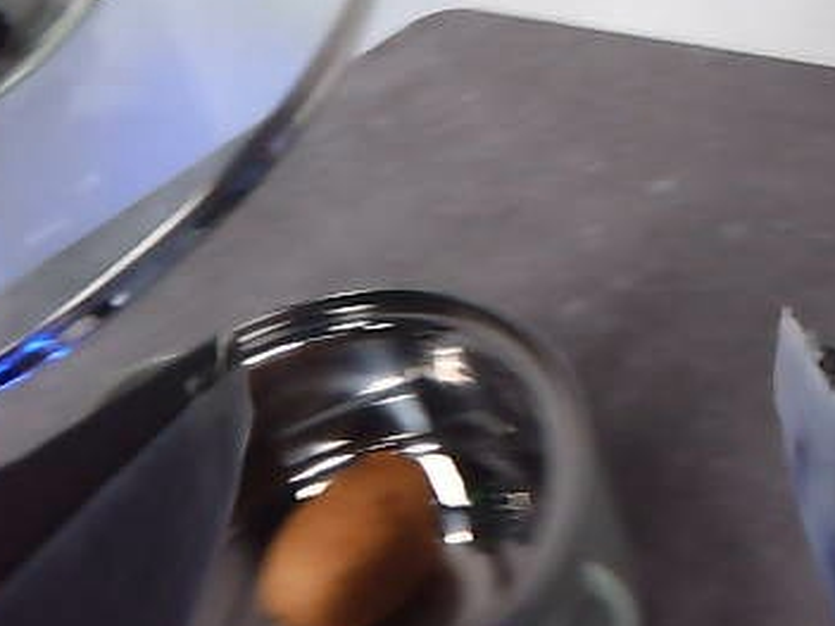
With respect to the gripper, is the uncovered steamer @ (455, 389) located on the left or on the right?
left
Checking: how far is the uncovered steamer @ (455, 389) from my camera right now? (in cm)
roughly 51.8 cm
